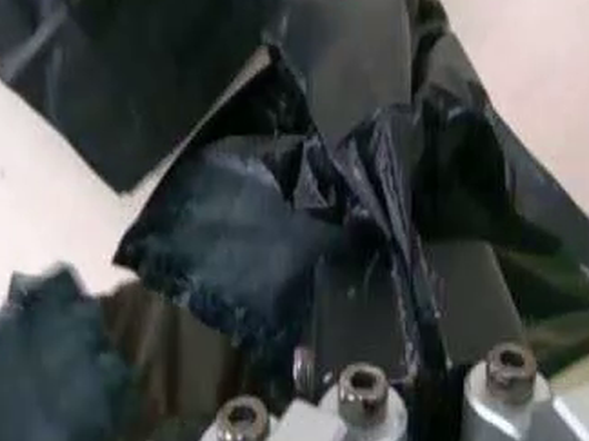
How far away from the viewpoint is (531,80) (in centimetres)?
53.1

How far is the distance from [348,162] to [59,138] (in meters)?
0.520

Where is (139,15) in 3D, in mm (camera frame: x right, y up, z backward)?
(-119, 118, -461)

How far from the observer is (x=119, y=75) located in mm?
485

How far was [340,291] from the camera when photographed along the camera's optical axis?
0.363ft

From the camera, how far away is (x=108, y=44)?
47.2 cm

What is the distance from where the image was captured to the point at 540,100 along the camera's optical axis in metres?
0.541

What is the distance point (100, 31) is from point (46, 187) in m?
0.189

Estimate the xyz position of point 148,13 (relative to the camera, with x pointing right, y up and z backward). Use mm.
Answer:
(-112, 119, -460)

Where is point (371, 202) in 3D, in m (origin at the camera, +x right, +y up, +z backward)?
(0.015, 0.003, -0.113)

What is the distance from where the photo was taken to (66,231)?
631 millimetres

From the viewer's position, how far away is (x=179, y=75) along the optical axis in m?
0.485

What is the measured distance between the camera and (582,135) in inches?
21.95

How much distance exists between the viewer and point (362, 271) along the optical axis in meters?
0.113
